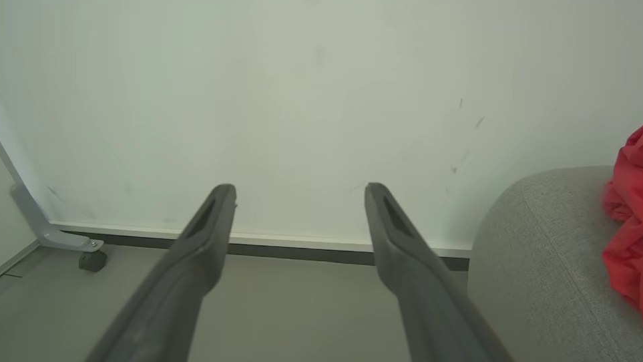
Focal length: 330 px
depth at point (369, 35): 53.2 centimetres.
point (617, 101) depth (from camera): 50.7 centimetres.
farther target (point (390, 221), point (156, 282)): Point (390, 221).
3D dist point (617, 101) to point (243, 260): 81.9 centimetres.
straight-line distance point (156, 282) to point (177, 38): 64.0 centimetres.
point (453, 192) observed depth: 64.0 centimetres.
